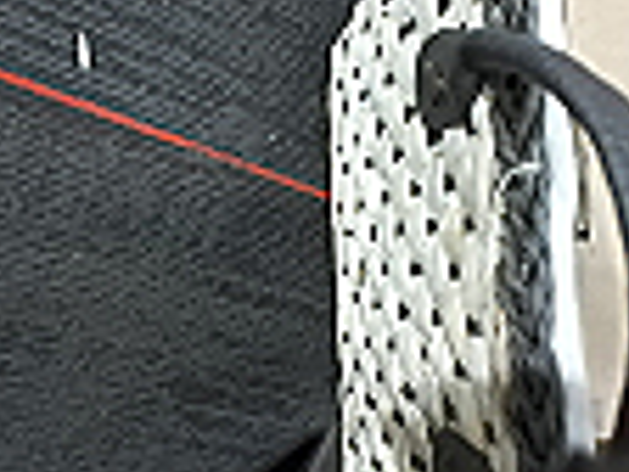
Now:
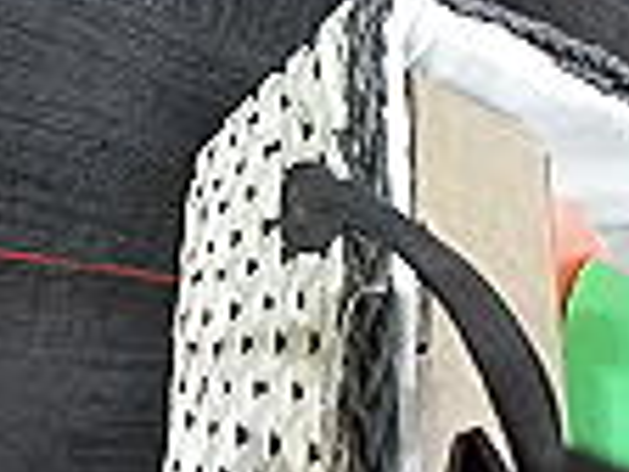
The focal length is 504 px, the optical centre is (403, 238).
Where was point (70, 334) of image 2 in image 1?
[201, 245]
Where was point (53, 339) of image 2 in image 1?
[180, 248]
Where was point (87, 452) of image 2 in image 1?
[202, 408]
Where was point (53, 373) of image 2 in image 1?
[174, 292]
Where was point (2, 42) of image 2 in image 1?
out of view
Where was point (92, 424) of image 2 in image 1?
[213, 371]
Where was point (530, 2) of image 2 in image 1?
out of view
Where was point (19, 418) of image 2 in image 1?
[127, 345]
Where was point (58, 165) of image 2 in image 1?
[213, 30]
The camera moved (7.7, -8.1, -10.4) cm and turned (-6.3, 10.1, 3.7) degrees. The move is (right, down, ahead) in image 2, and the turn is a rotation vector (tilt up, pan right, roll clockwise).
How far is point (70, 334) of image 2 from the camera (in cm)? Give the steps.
Match in image 1: (201, 245)
Lens distortion: small
Without the rotation = (201, 245) rotated by (6.3, -10.1, -3.7) degrees = (87, 205)
Parallax in y = 205 − 334 = -129 px
Pixels from centre = 205 − 238 = -33 px
Depth = (focal length × move down − pixels from centre × move ahead) / parallax = (504 × (-8.1) − (-33) × (-10.4)) / (-129) = (-4082.4 − 343.2) / (-129) = -4425.6 / (-129) = 34.3 cm
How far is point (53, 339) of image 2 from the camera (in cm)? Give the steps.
Match in image 1: (180, 248)
Lens distortion: small
Without the rotation = (180, 248) rotated by (6.3, -10.1, -3.7) degrees = (62, 210)
Parallax in y = 210 − 339 = -129 px
Pixels from centre = 210 − 238 = -28 px
Depth = (focal length × move down − pixels from centre × move ahead) / parallax = (504 × (-8.1) − (-28) × (-10.4)) / (-129) = (-4082.4 − 291.2) / (-129) = -4373.6 / (-129) = 33.9 cm
